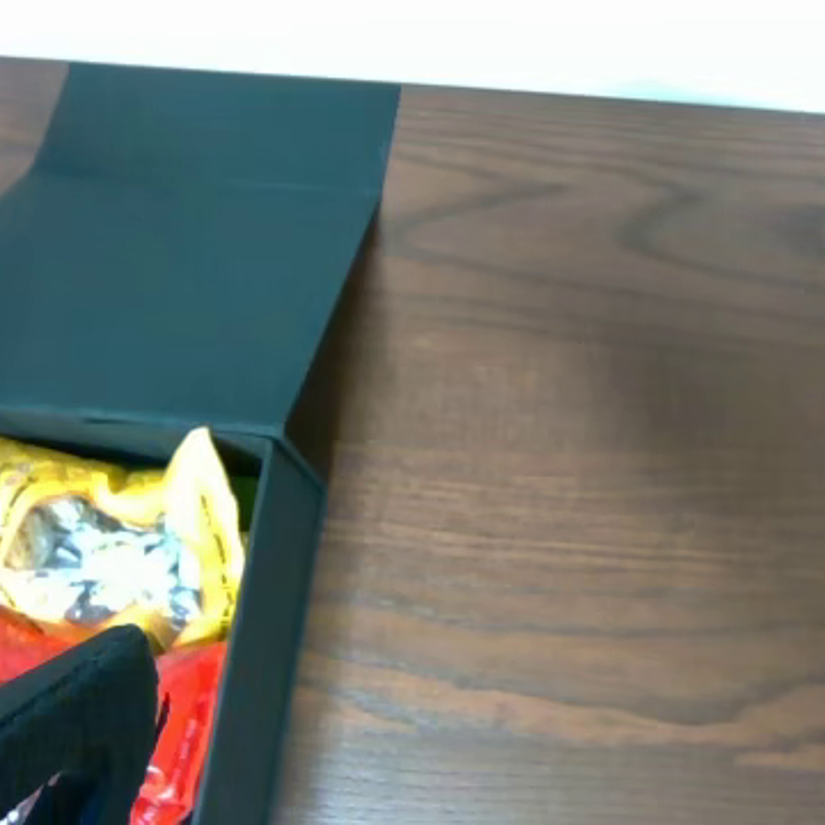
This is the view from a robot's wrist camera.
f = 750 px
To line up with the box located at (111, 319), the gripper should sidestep left.
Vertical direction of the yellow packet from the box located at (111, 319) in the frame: down
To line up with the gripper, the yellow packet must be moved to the right in this image.
